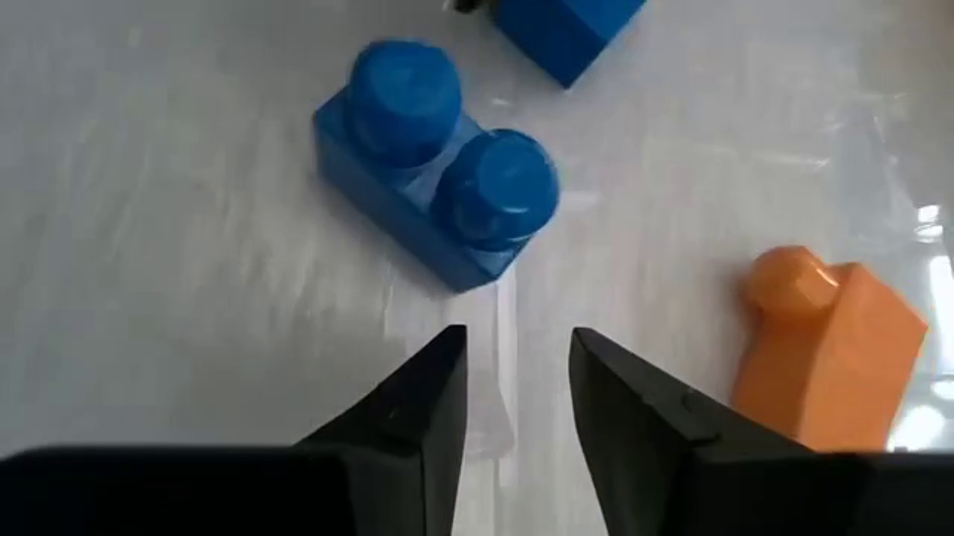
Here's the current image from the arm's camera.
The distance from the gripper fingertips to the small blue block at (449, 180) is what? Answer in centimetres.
Around 4 centimeters, I'd say.
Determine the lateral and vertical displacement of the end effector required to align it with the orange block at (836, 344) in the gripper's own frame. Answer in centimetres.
It's 11 centimeters to the right and 3 centimeters down in the gripper's frame.
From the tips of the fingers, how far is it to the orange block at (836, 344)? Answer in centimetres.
Close to 13 centimeters.
